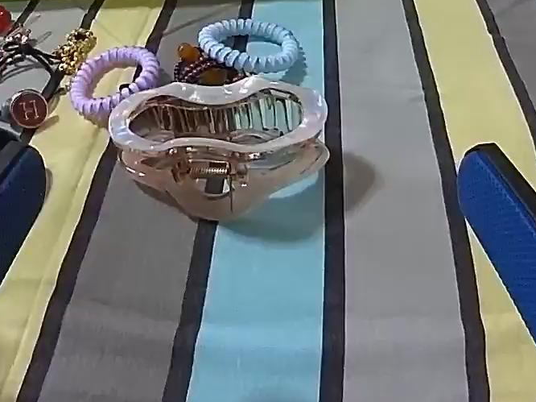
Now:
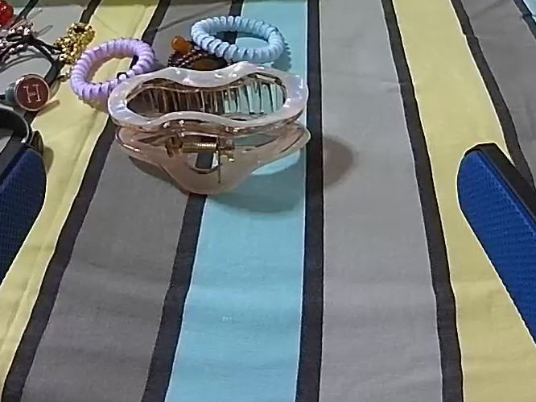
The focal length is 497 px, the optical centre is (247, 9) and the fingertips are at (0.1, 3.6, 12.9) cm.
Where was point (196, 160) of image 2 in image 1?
[205, 186]
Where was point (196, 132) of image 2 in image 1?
[205, 159]
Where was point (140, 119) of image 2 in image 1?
[143, 143]
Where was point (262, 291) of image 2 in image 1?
[277, 329]
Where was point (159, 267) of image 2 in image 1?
[168, 304]
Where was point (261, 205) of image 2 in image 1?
[275, 232]
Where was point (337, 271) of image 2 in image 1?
[358, 306]
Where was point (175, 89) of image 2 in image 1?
[182, 106]
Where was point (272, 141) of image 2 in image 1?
[288, 163]
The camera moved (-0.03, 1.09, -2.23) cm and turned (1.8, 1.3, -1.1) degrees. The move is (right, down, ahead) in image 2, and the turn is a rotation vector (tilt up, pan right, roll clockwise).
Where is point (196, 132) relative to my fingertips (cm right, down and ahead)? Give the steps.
Match in image 1: (205, 159)
Lens distortion: small
Corrected for the turn = (205, 159) rotated by (-1.8, -1.3, 1.1) degrees = (190, 176)
Shift in y = 176 - 132 = 44 px
Pixels from centre = 176 - 9 = 167 px
Depth = (focal length * move down - pixels from centre * move ahead) / shift = (497 * 1.09 - 167 * (-2.23)) / 44 = (541.73 - (-372.41)) / 44 = 914.14 / 44 = 20.8 cm
Right of the camera ≈ -2.2 cm
Down from the camera ≈ 5.3 cm
Offset = (right, down, depth) - fingertips = (-2.2, 5.3, 20.8) - (0.1, 3.6, 12.9) = (-2.3, 1.7, 7.9) cm
Between the fingers? no
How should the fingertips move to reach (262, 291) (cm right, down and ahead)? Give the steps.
Match in image 1: (277, 329)
Lens distortion: too large to triangulate
Depth ≈ 17.1 cm
Right of the camera ≈ 0.6 cm
Down from the camera ≈ 11.0 cm
Offset = (right, down, depth) - fingertips = (0.6, 11.0, 17.1) - (0.1, 3.6, 12.9) = (0.5, 7.4, 4.2) cm
Between the fingers? no
